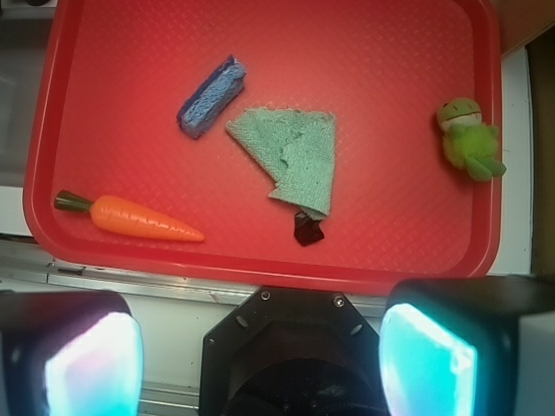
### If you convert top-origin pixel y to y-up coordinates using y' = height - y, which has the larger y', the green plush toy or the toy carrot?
the green plush toy

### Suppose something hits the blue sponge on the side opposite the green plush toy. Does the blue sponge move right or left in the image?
right

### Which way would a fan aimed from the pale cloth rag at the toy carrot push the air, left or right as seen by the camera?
left

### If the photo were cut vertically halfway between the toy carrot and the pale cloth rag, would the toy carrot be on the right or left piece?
left

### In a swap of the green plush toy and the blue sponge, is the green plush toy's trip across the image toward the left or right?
left

